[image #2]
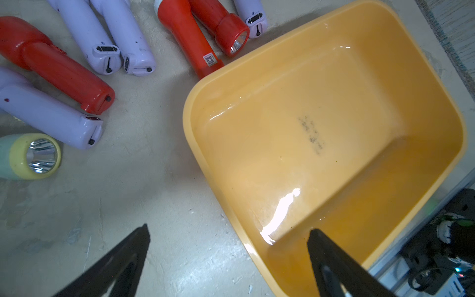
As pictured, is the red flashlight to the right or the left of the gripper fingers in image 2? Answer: left
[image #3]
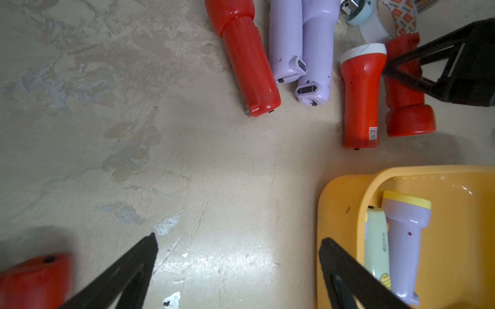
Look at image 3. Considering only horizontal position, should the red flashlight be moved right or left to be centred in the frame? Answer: left
